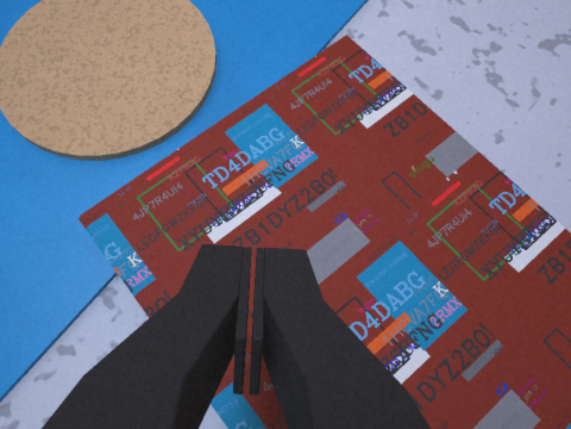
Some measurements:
How much extra distance from the camera does the coaster located at (104, 74) have compared with the book located at (391, 253) in centimetres? Digits only.
3.8

Is the surface at (131, 201) nearer than 7 centimeters to the camera or not? Write 1 for yes and 0 for no.
0

Need depth of the surface at (176, 19) from the camera. Report lengths in centimetres. Digits only.
21.0

How far away does the surface at (544, 60) sit from the point where this was shot in centimetres? Digits only.
21.6

